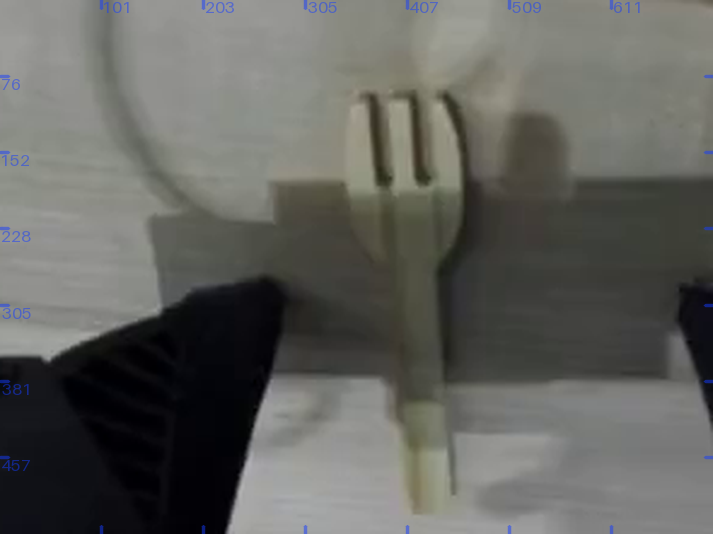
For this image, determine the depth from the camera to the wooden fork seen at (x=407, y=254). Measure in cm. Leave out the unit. 19.7
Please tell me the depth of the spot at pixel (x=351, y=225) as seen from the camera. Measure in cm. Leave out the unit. 20.2
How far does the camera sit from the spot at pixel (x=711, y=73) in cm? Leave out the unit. 17.3
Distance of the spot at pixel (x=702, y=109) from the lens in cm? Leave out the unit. 17.6
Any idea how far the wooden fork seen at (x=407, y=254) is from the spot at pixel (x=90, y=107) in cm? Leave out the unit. 7.4
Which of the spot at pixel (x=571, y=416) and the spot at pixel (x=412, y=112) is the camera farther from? spot at pixel (x=571, y=416)
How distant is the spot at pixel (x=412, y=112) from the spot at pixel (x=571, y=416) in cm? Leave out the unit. 8.9
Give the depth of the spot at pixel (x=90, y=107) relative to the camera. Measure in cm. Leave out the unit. 19.6
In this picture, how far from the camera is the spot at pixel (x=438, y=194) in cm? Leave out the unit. 19.1
